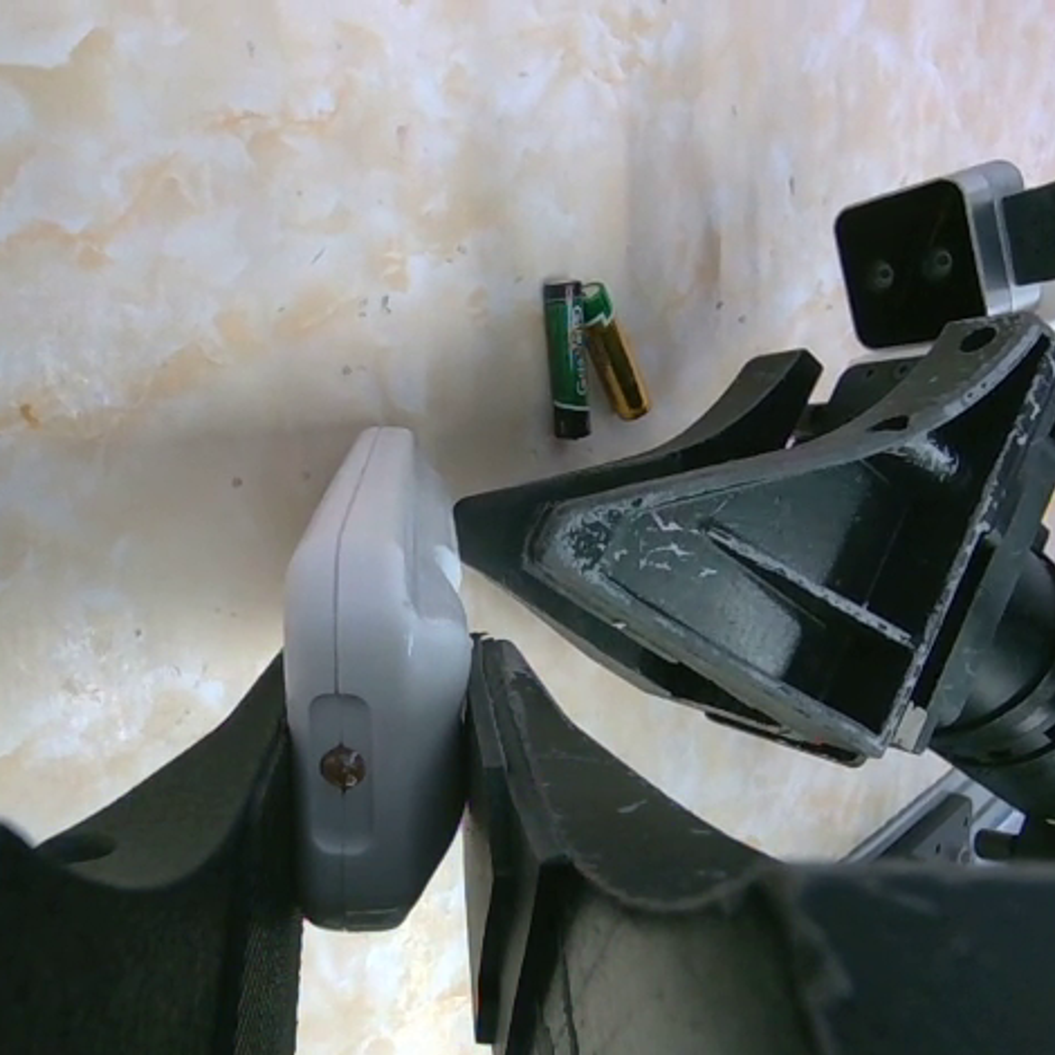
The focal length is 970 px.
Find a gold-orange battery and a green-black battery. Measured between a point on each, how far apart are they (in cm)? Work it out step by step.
Gold-orange battery: at (611, 358), depth ~ 27.7 cm
Green-black battery: at (560, 292), depth ~ 26.0 cm
Offset across the image ~ 2.3 cm
Depth offset = 27.7 - 26.0 = 1.7 cm
Straight-line distance = sqrt(offset across the image**2 + depth offset**2) = sqrt(2.3**2 + 1.7**2) = 2.9 cm
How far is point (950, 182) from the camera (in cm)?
24.0
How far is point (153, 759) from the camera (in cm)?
20.7
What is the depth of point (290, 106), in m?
0.204
